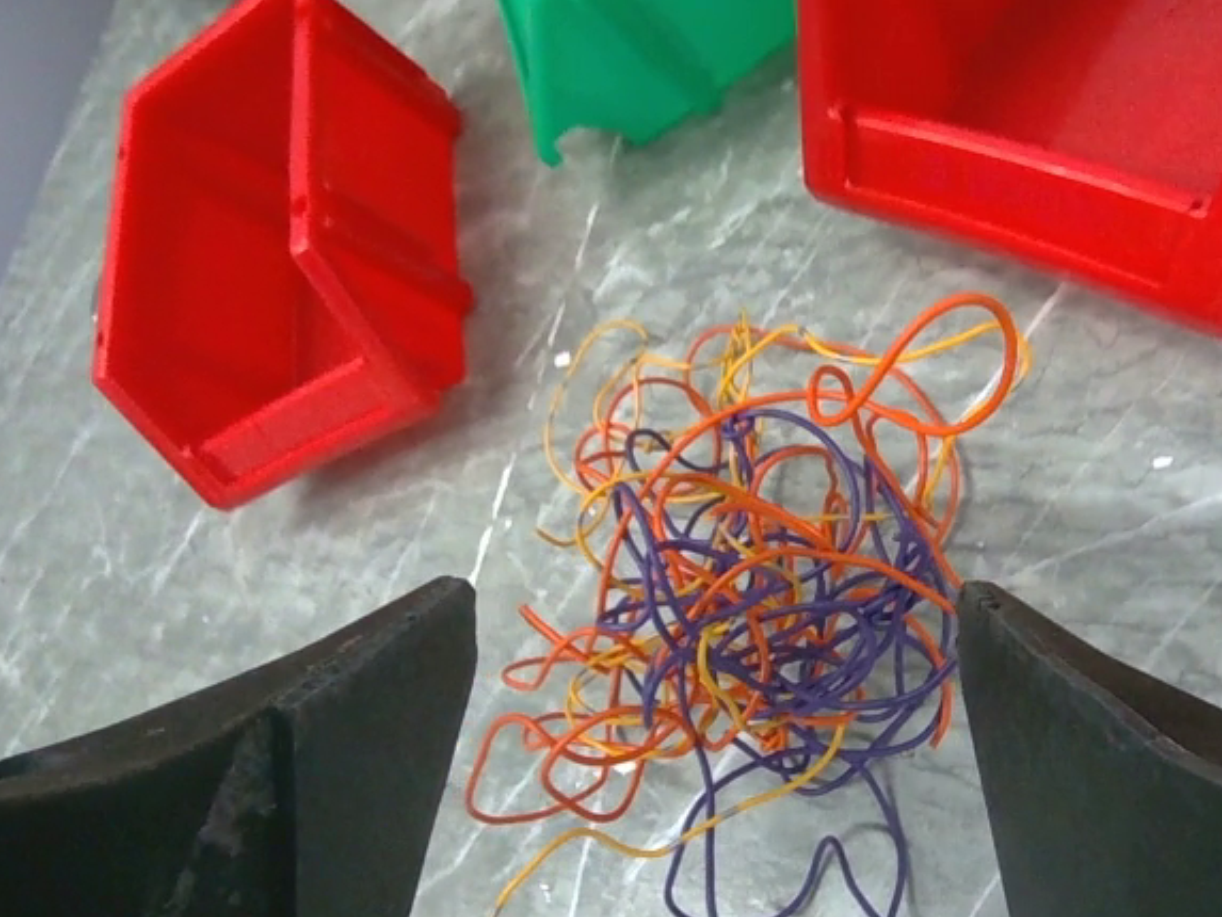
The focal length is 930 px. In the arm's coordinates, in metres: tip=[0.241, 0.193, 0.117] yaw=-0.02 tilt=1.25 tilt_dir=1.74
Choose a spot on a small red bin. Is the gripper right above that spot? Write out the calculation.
Small red bin: pixel (286, 295)
Going straight down, the gripper lands at: (934, 670)
Error right in the image ≈ -0.287 m
Error up in the image ≈ 0.183 m
Image right, in the arm's axes = (cos(yaw), sin(yaw)) = (cos(-0.02), sin(-0.02)) = (1.000, -0.020)
Image up, in the arm's axes = (-sin(yaw), cos(yaw)) = (0.020, 1.000)
Move = error right * image right + error up * image up = -0.287 * (1.000, -0.020) + 0.183 * (0.020, 1.000) = (-0.283, 0.189) m
Target = tip + move = (0.241, 0.193) + (-0.283, 0.189) = (-0.042, 0.382) m
Length of the move = sqrt((-0.283)^2 + 0.189^2) = 0.340 m
Lined up (within 0.02 m)? 0.340 >= 0.02, so no
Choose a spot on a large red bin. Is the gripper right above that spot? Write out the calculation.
Large red bin: pixel (1084, 122)
Going straight down, the gripper lands at: (934, 670)
Error right in the image ≈ 0.054 m
Error up in the image ≈ 0.146 m
Image right, in the arm's axes = (cos(yaw), sin(yaw)) = (cos(-0.02), sin(-0.02)) = (1.000, -0.020)
Image up, in the arm's axes = (-sin(yaw), cos(yaw)) = (0.020, 1.000)
Move = error right * image right + error up * image up = 0.054 * (1.000, -0.020) + 0.146 * (0.020, 1.000) = (0.057, 0.145) m
Target = tip + move = (0.241, 0.193) + (0.057, 0.145) = (0.298, 0.338) m
Length of the move = sqrt(0.057^2 + 0.145^2) = 0.156 m
Lined up (within 0.02 m)? 0.156 >= 0.02, so no
